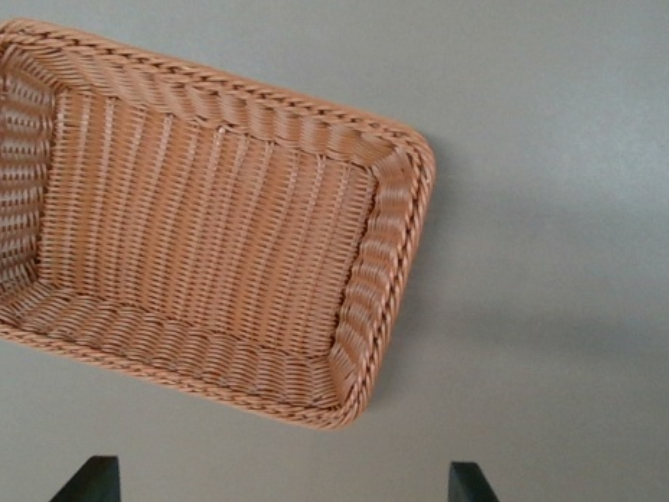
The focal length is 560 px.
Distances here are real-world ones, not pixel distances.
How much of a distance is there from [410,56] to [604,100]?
0.161 metres

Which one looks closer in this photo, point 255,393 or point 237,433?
point 255,393

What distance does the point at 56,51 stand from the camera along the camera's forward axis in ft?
1.354

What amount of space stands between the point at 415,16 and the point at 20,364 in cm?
46.5

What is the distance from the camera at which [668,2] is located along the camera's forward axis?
447 mm

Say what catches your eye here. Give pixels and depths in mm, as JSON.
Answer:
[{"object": "basket", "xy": [195, 225], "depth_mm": 479}]

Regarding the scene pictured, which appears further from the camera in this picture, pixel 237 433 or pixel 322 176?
pixel 237 433

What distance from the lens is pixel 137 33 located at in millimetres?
459

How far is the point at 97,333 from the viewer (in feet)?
1.510

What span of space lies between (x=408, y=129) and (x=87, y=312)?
31.0 centimetres

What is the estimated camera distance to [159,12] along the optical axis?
0.456 m

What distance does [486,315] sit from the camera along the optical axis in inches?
19.29

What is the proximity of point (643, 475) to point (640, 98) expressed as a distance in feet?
1.105

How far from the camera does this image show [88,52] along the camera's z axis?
40.5cm

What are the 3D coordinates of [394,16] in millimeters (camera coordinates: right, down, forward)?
(47, -185, 452)

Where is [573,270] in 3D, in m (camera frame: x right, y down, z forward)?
(0.204, 0.017, 0.482)

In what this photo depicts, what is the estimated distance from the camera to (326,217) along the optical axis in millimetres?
475

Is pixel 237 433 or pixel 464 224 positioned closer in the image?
pixel 464 224
